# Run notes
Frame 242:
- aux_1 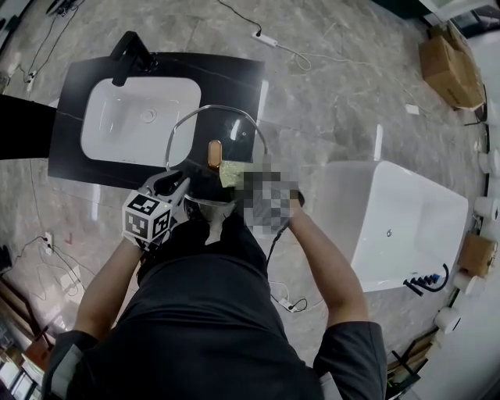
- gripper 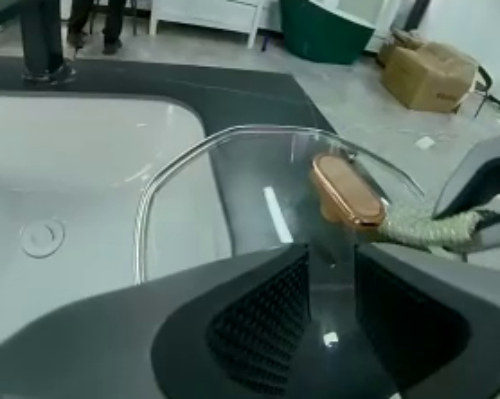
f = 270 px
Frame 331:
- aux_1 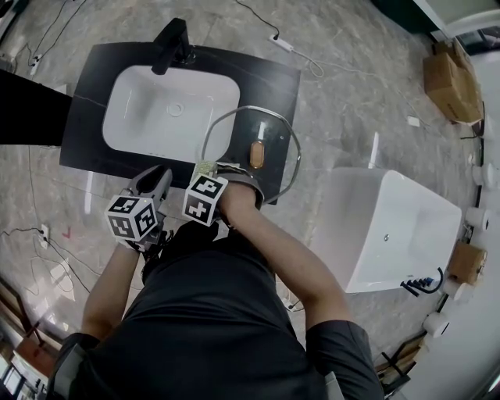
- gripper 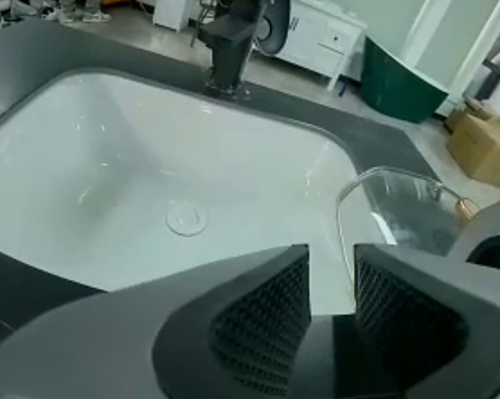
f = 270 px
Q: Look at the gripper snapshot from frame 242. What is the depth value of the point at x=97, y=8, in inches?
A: Approximately 89.0 inches.
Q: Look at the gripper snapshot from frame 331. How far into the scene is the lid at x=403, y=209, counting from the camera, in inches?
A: The depth is 13.2 inches.
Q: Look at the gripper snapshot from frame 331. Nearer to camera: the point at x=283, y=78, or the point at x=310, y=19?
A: The point at x=310, y=19 is closest.
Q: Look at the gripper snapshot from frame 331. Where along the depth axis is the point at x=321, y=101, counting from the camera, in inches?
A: It's about 93.1 inches away.
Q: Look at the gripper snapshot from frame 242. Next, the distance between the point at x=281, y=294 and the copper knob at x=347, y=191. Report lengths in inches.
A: Roughly 4.7 inches.
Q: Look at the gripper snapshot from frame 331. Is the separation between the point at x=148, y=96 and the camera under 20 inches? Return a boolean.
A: true
